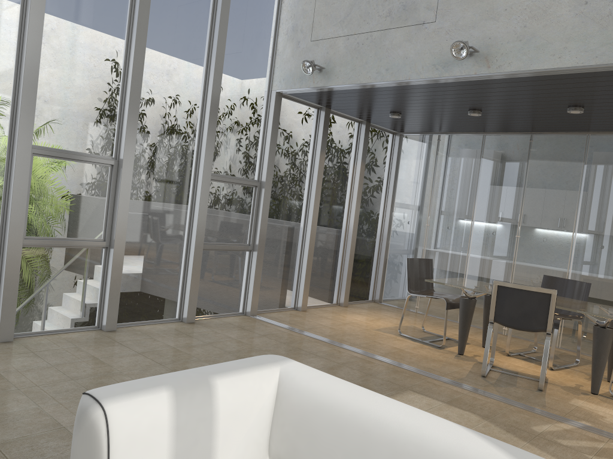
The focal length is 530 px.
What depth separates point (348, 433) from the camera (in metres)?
1.90

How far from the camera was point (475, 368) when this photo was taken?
17.2 feet

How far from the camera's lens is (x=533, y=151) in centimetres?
691

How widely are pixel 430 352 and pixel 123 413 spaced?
4429 mm

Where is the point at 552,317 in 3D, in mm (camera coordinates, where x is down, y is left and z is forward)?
(783, -2179, 4707)

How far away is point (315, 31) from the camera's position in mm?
5848

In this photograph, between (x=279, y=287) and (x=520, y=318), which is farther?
(x=279, y=287)

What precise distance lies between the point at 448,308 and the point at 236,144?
3.00 metres

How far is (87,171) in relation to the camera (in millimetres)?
4781

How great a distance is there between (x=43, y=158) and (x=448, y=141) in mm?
5415

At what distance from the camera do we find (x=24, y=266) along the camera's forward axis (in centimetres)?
448

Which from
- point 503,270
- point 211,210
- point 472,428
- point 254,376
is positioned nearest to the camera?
point 254,376

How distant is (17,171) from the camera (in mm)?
4245

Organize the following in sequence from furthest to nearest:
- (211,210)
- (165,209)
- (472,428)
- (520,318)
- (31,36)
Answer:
(211,210)
(165,209)
(520,318)
(31,36)
(472,428)

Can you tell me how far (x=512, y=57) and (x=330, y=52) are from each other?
201 cm

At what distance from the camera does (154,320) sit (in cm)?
550

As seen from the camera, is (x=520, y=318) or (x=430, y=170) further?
(x=430, y=170)

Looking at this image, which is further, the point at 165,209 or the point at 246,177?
the point at 246,177

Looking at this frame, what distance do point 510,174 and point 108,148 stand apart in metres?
5.06

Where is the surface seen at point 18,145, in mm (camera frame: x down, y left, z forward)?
(-670, 2294, 4226)

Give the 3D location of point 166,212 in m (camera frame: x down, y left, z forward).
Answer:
(-0.18, 1.43, 5.45)

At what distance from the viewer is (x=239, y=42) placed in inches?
231

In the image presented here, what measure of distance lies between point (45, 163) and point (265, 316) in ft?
10.1
